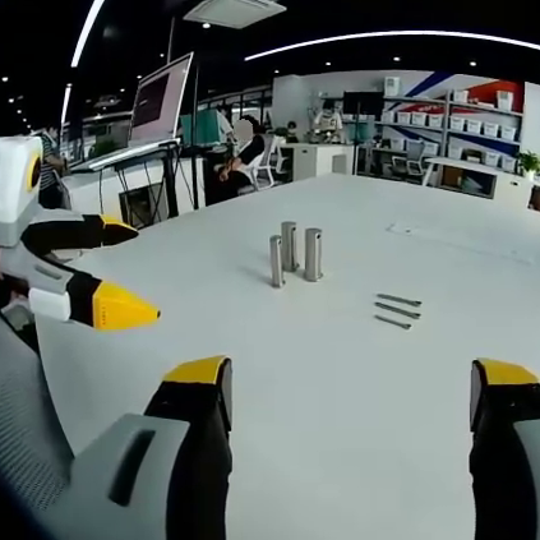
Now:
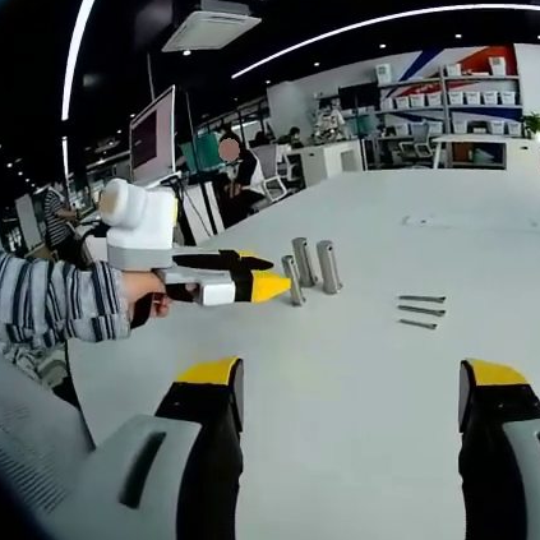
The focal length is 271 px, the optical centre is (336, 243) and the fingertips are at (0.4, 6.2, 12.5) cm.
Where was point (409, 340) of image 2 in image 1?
[383, 336]
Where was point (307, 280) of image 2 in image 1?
[288, 264]
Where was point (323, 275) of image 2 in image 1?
[306, 262]
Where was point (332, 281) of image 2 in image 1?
[314, 269]
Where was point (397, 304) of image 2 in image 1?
[374, 301]
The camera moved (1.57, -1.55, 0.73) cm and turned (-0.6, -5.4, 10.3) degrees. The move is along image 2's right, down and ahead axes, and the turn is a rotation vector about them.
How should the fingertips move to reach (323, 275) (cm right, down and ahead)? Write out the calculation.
Match in image 1: (306, 262)
Lens distortion: small
Corrected for the turn = (306, 262) rotated by (0.6, 5.4, -10.3) degrees = (335, 262)
Shift in y = 262 - 275 = -13 px
Pixels from centre = 262 - 243 = 19 px
Depth = (focal length · move down - pixels from centre · move ahead) / shift = (271 · (-1.55) - 19 · 0.73) / (-13) = (-420.05 - 13.87) / (-13) = -433.92 / (-13) = 33.4 cm
Right of the camera = (x - centre x) · depth / focal length = (323 - 336) · 33.4 / 271 = -1.6 cm
Down from the camera = (y - centre y) · depth / focal length = (275 - 243) · 33.4 / 271 = 3.9 cm
Offset = (right, down, depth) - fingertips = (-1.6, 3.9, 33.4) - (0.4, 6.2, 12.5) = (-2.0, -2.3, 20.9) cm
Would closing now pinch that exact spot? no
